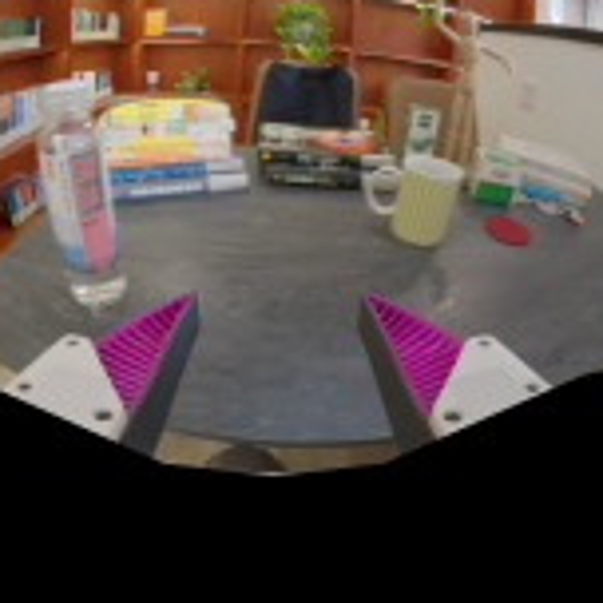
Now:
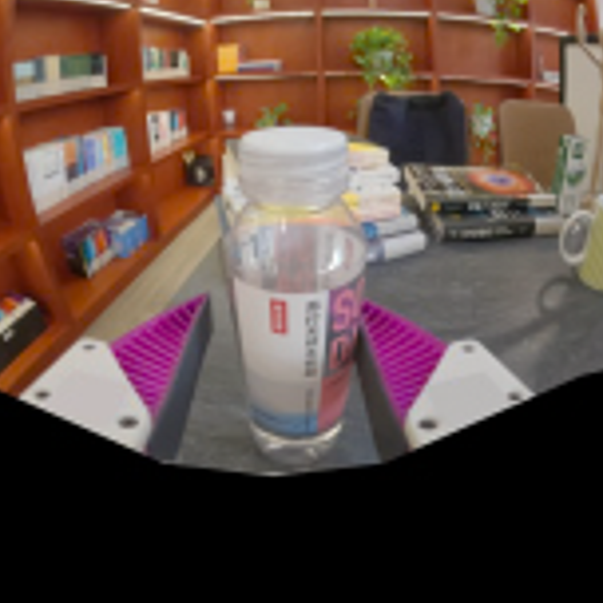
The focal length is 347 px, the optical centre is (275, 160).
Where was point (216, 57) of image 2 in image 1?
[144, 21]
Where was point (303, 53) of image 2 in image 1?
[226, 21]
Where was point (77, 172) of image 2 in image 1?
[7, 127]
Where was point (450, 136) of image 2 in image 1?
[336, 105]
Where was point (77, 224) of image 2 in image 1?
[6, 176]
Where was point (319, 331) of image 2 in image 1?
[69, 178]
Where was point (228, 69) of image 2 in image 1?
[154, 33]
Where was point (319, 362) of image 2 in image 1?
[74, 201]
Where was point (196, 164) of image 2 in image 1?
hidden
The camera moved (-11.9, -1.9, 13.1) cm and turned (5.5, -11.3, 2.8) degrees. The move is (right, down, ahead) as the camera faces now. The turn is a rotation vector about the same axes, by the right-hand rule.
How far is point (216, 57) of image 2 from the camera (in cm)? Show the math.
In image 1: (144, 21)
Lens distortion: too large to triangulate
Depth ≈ 259.2 cm
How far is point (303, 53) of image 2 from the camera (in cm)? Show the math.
In image 1: (226, 21)
Lens distortion: too large to triangulate
Depth ≈ 255.2 cm
